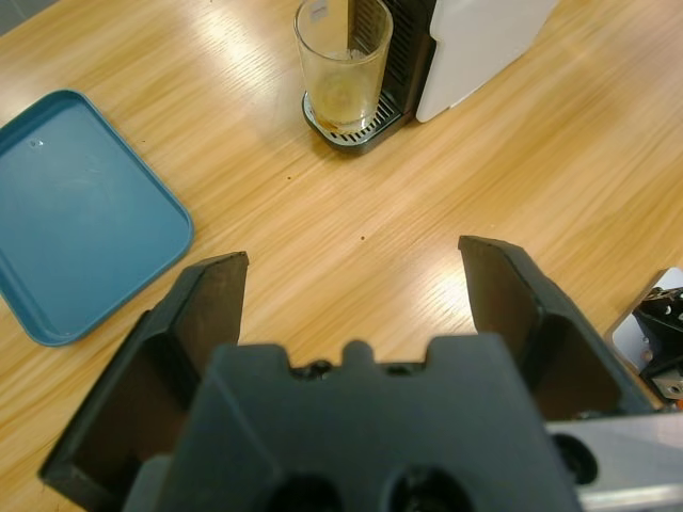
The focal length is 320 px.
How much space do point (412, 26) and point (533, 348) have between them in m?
0.257

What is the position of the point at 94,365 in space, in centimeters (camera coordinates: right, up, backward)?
(-22.4, -7.8, -27.6)

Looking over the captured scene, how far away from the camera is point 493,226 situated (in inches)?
12.40

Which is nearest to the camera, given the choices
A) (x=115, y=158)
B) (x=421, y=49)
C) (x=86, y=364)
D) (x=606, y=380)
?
(x=606, y=380)

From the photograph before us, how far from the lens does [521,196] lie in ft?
1.060

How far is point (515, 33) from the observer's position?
0.993 feet

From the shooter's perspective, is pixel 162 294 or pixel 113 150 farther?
pixel 113 150

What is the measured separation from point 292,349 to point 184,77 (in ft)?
1.044

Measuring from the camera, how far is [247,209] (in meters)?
0.313

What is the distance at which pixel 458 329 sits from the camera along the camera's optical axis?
0.957 feet

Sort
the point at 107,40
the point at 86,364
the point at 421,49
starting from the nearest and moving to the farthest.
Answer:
the point at 421,49
the point at 86,364
the point at 107,40

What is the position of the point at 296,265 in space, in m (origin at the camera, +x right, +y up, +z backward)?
(-0.050, 0.011, -0.301)

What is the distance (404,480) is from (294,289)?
262 mm

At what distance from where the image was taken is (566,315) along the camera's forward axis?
0.073 meters

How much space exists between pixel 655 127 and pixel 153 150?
1.810 ft

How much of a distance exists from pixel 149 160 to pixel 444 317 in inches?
13.06

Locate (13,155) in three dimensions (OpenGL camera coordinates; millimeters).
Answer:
(-351, 127, -318)

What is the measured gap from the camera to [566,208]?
1.054 ft

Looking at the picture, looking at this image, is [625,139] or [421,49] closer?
[421,49]

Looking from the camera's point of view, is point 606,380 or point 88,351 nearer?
point 606,380

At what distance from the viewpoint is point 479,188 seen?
1.064ft

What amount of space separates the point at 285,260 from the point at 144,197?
0.505 feet

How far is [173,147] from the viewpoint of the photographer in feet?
1.068
